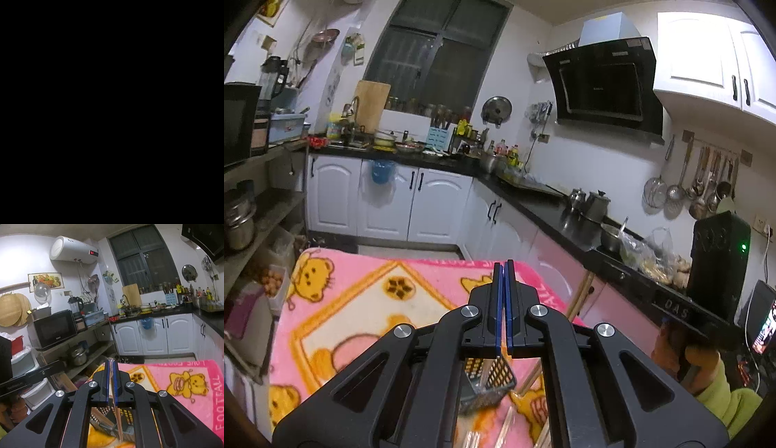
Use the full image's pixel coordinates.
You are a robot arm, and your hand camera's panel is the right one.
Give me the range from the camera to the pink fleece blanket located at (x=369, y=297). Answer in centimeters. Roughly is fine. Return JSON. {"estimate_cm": 42}
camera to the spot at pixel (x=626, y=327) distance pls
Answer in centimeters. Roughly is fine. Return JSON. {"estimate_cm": 48}
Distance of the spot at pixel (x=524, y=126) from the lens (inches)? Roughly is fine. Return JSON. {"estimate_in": 79}
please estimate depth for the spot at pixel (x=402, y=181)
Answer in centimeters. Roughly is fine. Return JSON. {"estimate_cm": 133}
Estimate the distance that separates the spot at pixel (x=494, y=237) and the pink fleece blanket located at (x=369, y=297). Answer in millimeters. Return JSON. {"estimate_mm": 850}
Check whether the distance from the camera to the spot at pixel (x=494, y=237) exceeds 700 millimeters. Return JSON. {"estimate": true}
